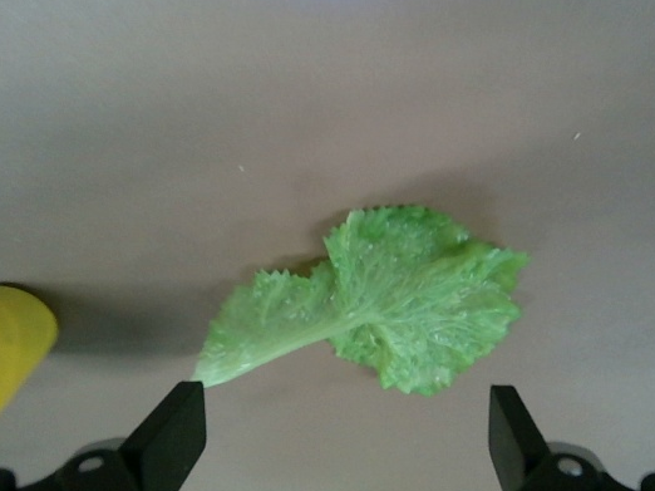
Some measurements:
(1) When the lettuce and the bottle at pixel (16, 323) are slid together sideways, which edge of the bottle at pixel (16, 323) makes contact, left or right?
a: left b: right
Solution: b: right
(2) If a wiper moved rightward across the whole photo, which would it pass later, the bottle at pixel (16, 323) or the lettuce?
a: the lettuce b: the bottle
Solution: a: the lettuce
